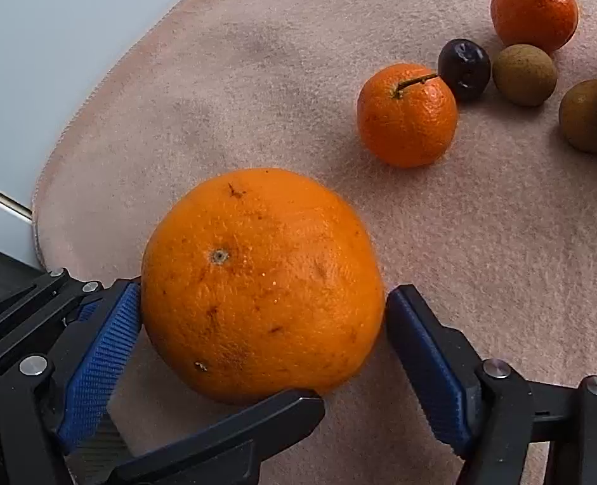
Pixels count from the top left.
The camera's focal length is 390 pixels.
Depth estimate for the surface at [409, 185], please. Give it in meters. 0.138 m
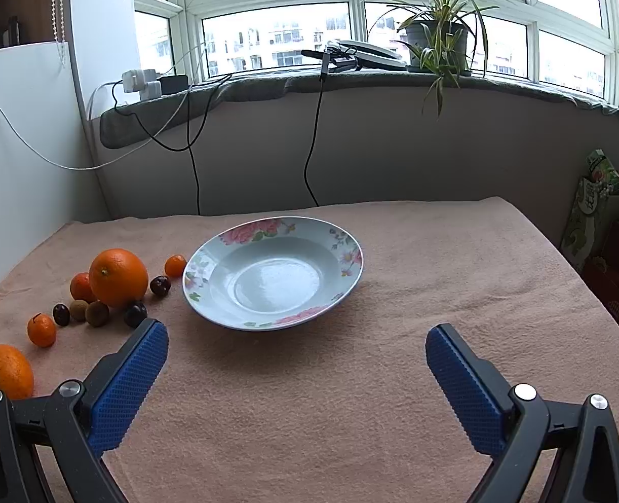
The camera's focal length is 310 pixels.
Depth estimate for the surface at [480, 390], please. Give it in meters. 0.069 m
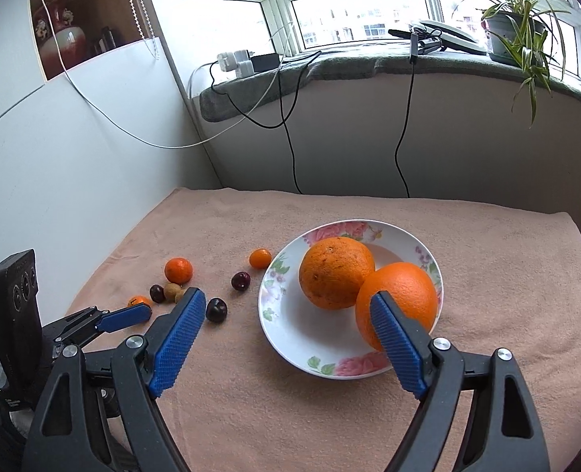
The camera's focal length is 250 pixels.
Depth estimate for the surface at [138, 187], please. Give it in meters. 0.457 m
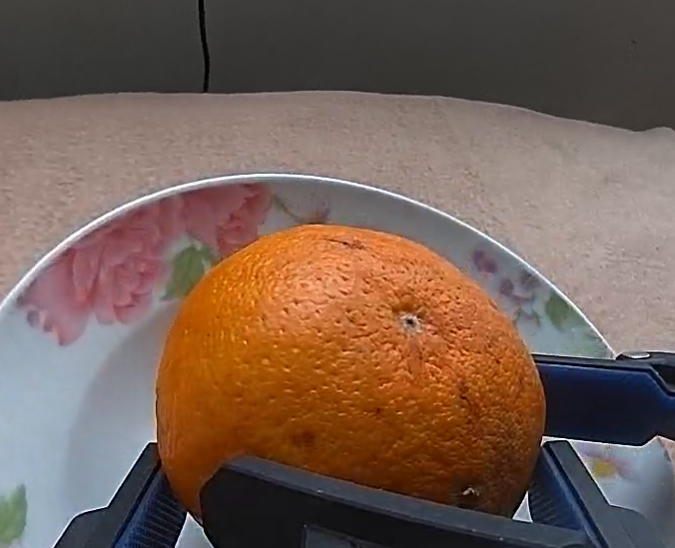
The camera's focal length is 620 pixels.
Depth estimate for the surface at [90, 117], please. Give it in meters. 0.212 m
